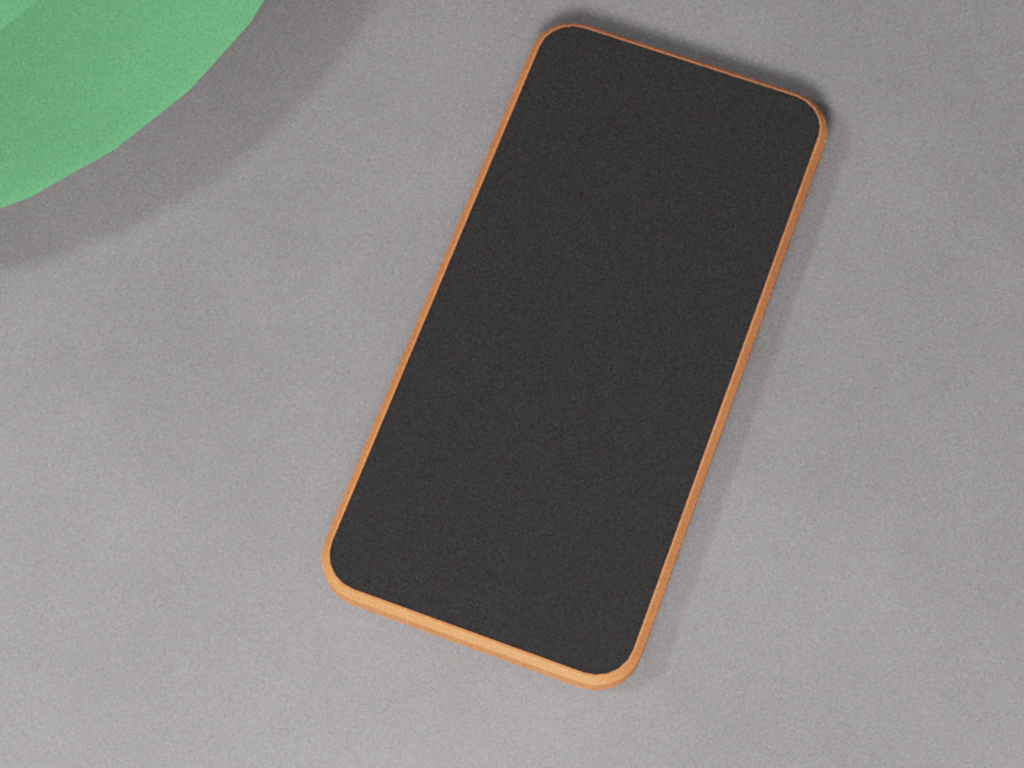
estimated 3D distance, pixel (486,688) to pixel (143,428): 101 millimetres
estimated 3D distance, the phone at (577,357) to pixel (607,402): 13 millimetres
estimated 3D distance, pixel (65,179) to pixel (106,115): 25 millimetres
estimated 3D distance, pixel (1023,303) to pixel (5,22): 259 millimetres
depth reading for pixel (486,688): 491 millimetres
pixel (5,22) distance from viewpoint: 548 millimetres
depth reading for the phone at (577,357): 511 millimetres
